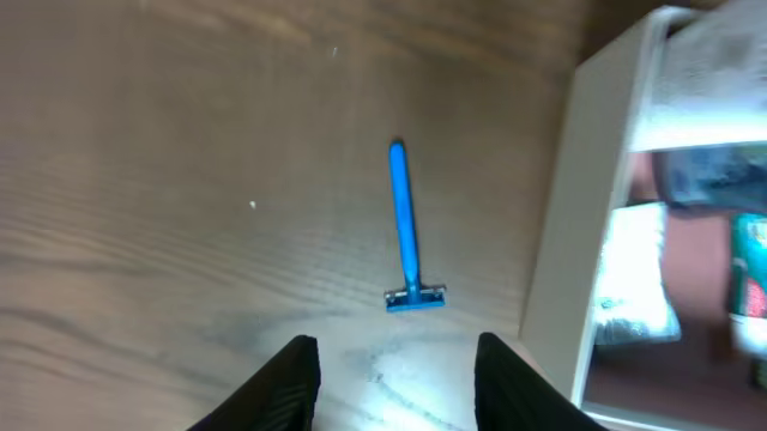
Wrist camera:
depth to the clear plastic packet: 23 cm.
